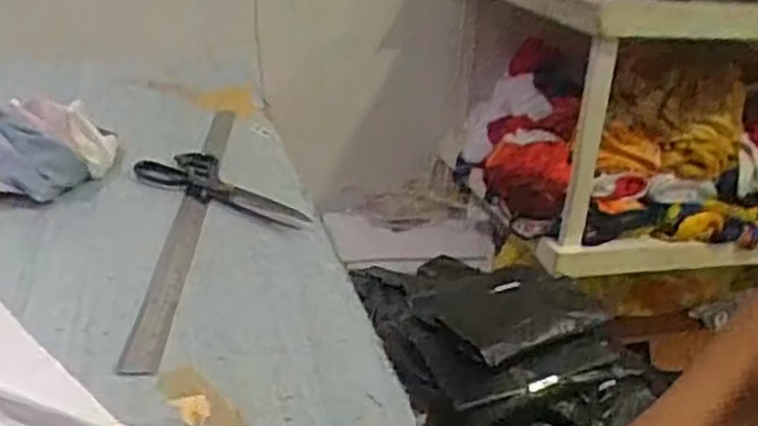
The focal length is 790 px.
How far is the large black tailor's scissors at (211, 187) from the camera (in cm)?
85.9
